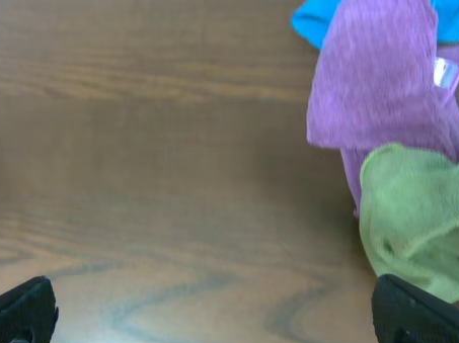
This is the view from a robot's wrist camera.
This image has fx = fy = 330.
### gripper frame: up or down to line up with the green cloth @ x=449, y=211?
down

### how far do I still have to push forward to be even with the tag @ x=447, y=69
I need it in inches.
about 9.0 inches

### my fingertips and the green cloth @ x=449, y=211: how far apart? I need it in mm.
about 177 millimeters

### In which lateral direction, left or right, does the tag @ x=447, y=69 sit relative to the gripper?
right

